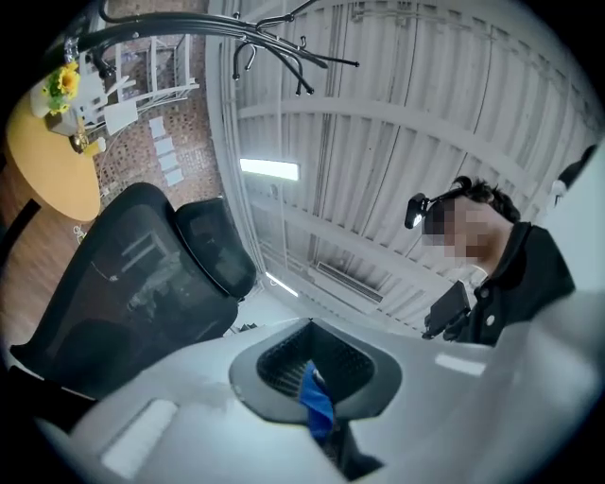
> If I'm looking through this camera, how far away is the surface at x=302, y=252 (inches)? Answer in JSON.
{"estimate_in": 117.3}
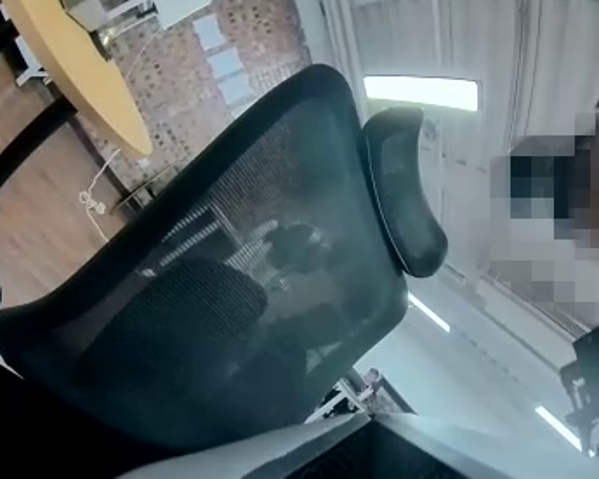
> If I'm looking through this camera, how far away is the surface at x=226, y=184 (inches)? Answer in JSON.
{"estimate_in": 10.6}
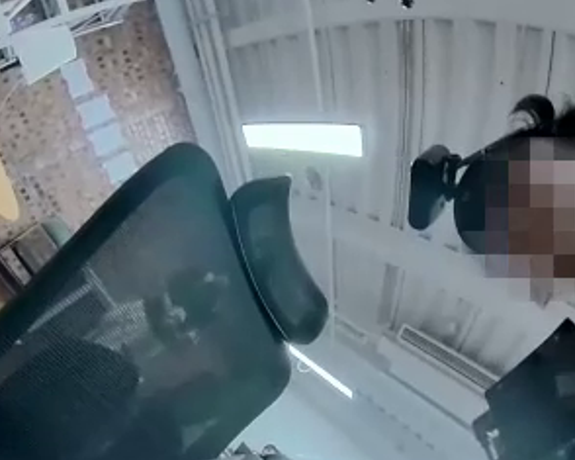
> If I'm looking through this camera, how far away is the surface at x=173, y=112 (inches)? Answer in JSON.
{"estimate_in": 100.9}
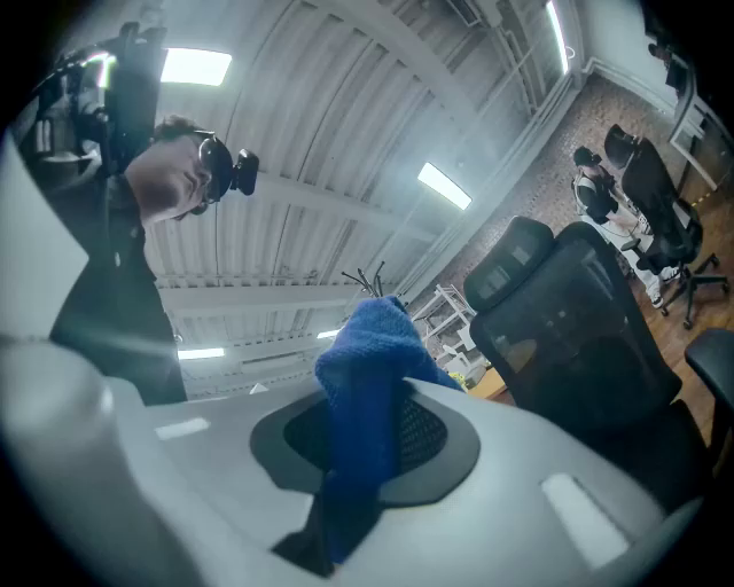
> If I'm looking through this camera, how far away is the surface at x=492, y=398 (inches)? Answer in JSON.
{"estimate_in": 25.1}
